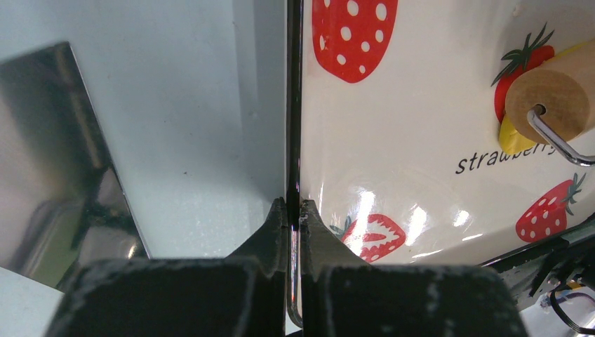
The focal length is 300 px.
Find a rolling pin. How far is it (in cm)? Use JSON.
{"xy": [556, 86], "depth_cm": 15.1}
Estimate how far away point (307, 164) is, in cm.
14.8
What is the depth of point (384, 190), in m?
0.18
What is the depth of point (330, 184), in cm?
15.9
